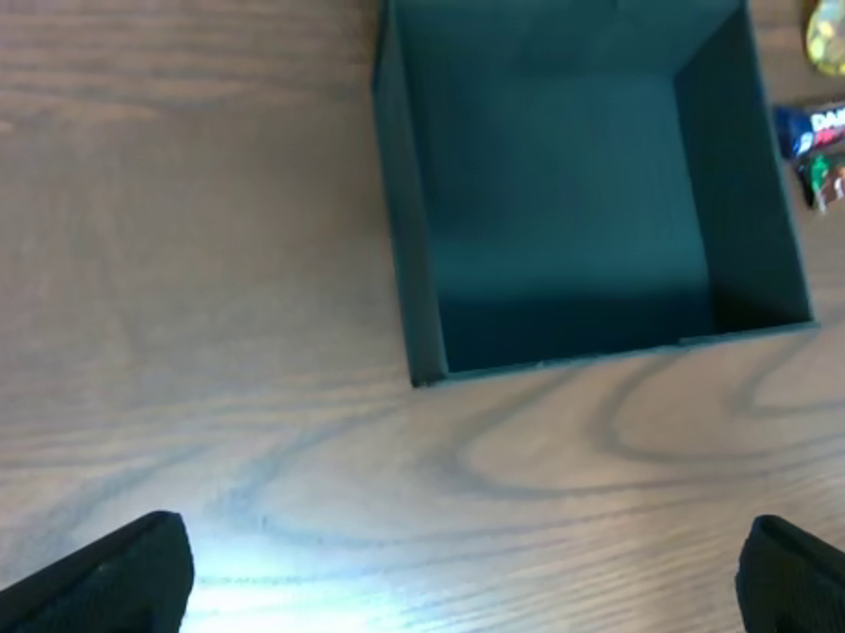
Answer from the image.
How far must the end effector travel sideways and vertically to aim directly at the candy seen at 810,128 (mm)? right by 227 mm / up by 23 mm
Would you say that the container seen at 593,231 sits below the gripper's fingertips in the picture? no
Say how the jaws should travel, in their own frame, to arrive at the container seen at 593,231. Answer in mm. right by 82 mm / down by 33 mm / forward by 287 mm
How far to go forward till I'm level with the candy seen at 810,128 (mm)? about 334 mm
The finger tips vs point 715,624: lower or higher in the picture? higher
